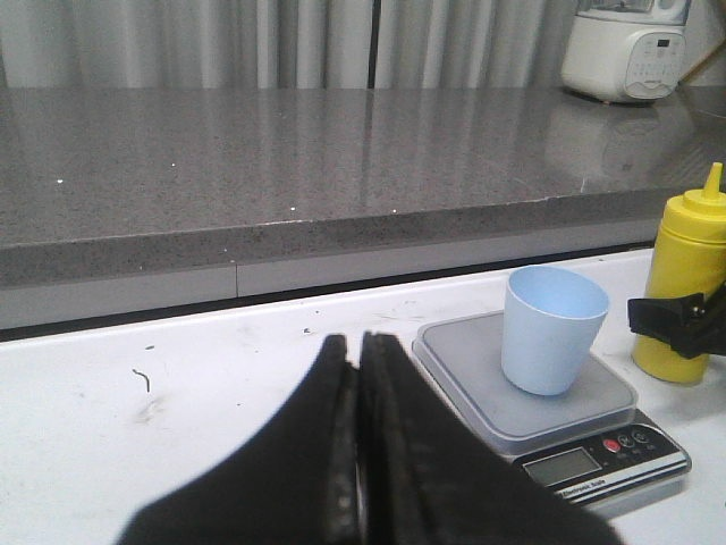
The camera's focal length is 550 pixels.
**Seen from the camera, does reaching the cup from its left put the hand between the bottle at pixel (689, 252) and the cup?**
no

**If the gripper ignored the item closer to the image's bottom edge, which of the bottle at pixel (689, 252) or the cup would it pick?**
the bottle

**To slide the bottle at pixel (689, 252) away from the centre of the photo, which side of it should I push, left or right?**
left

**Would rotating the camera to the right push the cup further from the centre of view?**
no

